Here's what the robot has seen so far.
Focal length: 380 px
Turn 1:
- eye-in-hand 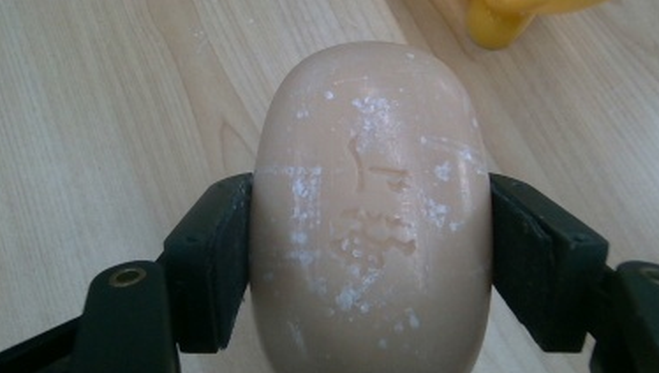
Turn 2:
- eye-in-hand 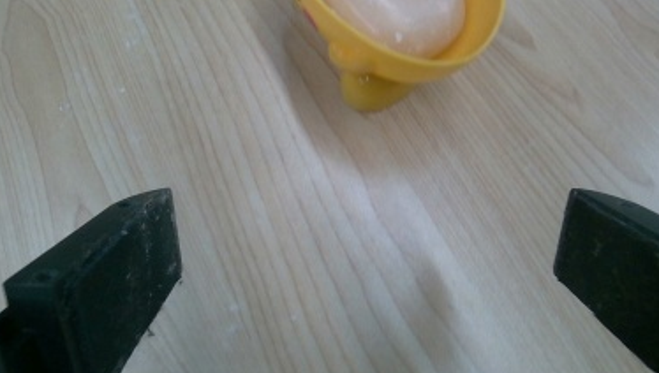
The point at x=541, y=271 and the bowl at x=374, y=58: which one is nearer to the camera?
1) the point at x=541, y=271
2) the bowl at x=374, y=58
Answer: 2
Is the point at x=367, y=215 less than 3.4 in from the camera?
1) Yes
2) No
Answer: 2
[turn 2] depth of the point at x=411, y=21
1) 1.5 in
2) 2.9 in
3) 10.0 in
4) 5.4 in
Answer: 4
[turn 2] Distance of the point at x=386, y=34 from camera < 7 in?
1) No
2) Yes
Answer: 2
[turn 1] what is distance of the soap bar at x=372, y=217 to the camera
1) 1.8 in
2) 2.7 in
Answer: 2
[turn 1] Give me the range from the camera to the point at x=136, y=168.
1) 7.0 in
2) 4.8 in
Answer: 1
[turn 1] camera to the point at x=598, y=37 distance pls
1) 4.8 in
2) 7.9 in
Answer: 2
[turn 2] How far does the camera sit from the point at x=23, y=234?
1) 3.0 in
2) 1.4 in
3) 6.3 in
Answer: 3
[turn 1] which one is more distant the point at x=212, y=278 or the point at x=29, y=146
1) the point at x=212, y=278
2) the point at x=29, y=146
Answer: 2
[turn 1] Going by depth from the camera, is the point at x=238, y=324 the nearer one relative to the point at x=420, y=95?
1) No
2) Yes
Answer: 1
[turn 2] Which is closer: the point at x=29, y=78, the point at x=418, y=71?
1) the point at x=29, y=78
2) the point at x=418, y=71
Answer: 2
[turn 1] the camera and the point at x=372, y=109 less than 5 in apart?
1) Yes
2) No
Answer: 1
